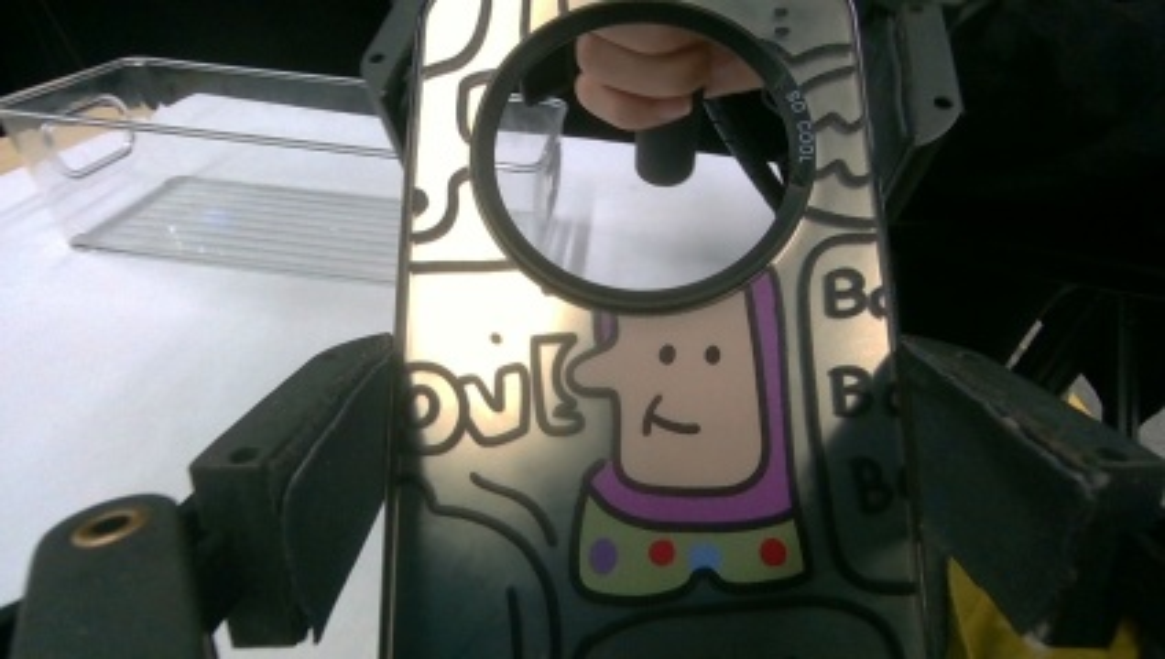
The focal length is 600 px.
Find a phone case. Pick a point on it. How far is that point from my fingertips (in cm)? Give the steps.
Where the fingertips would meet: pixel (637, 363), depth ~ 11.2 cm
Phone case: pixel (649, 498), depth ~ 7.9 cm
Ahead = object depth - fingertip depth = 7.9 - 11.2 = -3.3 cm
Right of the fingertips ~ -0.2 cm
Down from the fingertips ~ 1.6 cm
Straight-line distance = sqrt(ahead**2 + right**2 + down**2) = sqrt((-3.3)**2 + (-0.2)**2 + 1.6**2) = 3.7 cm
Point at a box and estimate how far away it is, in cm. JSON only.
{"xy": [223, 166], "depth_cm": 27.1}
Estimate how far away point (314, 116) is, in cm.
34.4
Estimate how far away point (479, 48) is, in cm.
9.6
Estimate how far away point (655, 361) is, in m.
0.084
